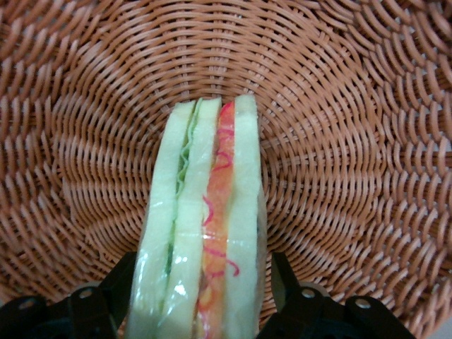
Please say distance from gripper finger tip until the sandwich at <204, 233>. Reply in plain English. Roughly 59 mm.
